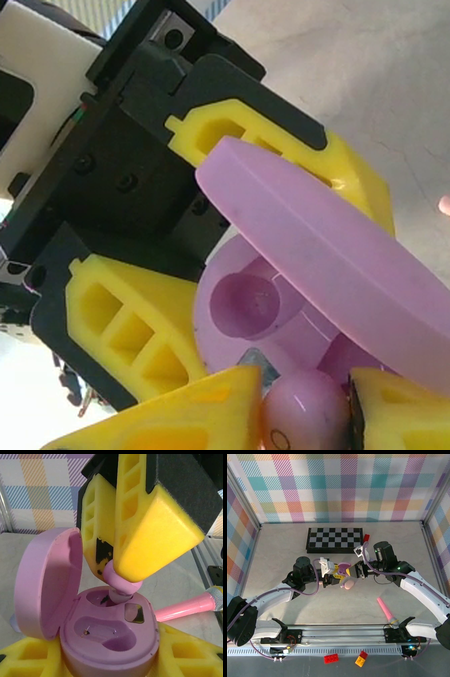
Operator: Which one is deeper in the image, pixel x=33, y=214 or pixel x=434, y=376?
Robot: pixel x=33, y=214
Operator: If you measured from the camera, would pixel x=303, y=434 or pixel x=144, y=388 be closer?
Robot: pixel x=303, y=434
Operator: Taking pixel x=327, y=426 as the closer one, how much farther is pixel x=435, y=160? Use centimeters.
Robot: 28.1 cm
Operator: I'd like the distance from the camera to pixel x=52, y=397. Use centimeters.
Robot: 58.2 cm
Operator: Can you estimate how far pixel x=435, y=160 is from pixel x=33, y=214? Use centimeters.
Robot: 30.0 cm
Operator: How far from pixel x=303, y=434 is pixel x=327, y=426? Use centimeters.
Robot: 0.4 cm
